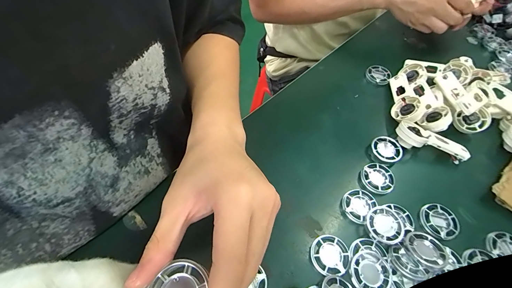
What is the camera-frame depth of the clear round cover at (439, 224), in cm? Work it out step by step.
Edges: (420, 221), (458, 221)
Actual size across the line of sight ≈ 4.4 cm
Apparent size = 458 − 420 = 38 px
Focal length ≈ 260 px
Depth = focal length × actual size / apparent size = 260 × 4.4 / 38 = 30.1 cm
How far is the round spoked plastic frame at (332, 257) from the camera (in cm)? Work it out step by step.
Edges: (327, 234), (327, 275)
Actual size across the line of sight ≈ 4.3 cm
Apparent size = 275 − 234 = 41 px
Depth = focal length × actual size / apparent size = 260 × 4.3 / 41 = 27.3 cm
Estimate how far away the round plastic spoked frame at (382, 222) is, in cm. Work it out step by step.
Edges: (365, 225), (403, 225)
Actual size across the line of sight ≈ 4.2 cm
Apparent size = 403 − 365 = 38 px
Depth = focal length × actual size / apparent size = 260 × 4.2 / 38 = 28.7 cm
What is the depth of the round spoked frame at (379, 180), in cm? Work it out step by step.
Edges: (360, 178), (394, 178)
Actual size across the line of sight ≈ 4.2 cm
Apparent size = 394 − 360 = 34 px
Depth = focal length × actual size / apparent size = 260 × 4.2 / 34 = 32.1 cm
